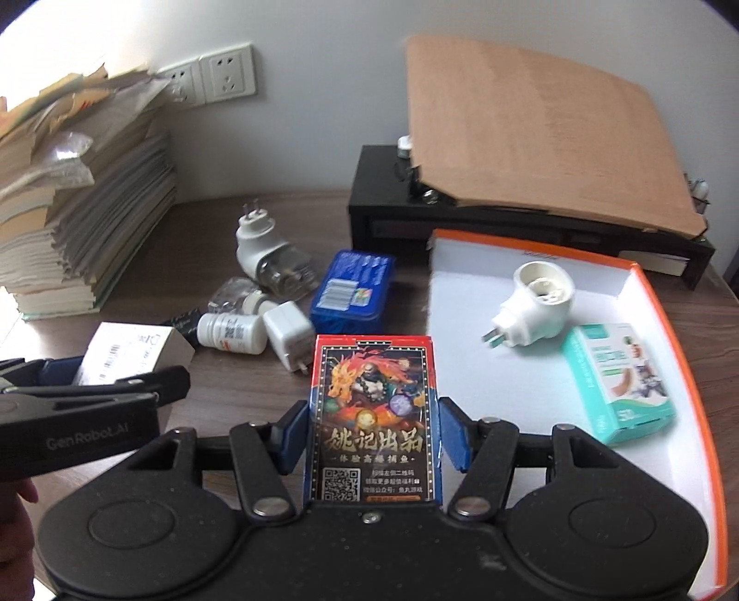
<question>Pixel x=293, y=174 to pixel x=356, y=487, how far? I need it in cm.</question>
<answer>50.5 cm</answer>
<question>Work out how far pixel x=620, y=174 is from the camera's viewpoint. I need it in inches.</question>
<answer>11.6 in</answer>
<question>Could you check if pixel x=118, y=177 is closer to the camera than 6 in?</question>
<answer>no</answer>
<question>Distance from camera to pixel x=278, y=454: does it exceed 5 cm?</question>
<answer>yes</answer>
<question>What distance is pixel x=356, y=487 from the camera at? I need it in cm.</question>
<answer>11.8 cm</answer>
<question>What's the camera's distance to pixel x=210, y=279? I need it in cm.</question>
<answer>36.5 cm</answer>
